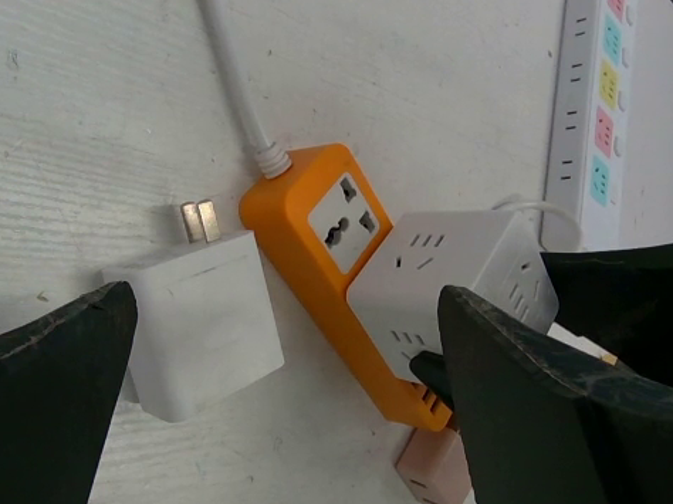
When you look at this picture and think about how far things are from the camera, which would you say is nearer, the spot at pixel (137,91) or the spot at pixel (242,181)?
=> The spot at pixel (137,91).
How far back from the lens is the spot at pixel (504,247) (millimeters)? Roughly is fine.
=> Approximately 225 mm.
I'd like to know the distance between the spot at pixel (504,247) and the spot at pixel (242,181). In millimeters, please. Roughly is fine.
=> Approximately 114 mm.
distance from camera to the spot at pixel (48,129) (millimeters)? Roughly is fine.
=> Approximately 188 mm.
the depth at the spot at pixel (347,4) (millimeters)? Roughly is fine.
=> Approximately 292 mm.
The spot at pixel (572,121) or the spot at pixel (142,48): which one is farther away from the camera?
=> The spot at pixel (572,121).
